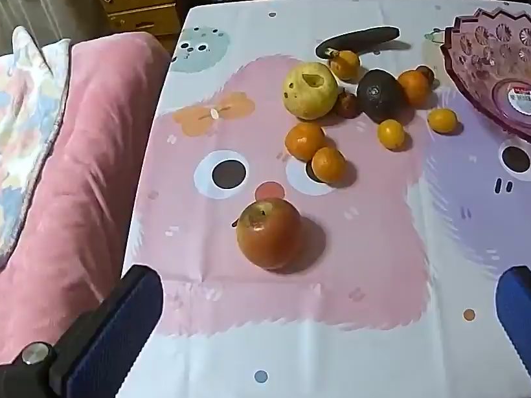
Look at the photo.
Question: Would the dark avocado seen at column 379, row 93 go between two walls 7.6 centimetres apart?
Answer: yes

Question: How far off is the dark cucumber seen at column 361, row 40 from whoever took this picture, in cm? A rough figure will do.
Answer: ~57 centimetres

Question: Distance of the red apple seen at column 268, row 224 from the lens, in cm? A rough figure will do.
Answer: ~37 centimetres

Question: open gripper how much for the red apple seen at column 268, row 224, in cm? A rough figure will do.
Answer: ~6 centimetres

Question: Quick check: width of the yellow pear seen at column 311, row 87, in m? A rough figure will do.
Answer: ~0.07 metres

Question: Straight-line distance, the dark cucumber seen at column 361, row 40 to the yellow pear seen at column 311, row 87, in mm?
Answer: ~147 millimetres

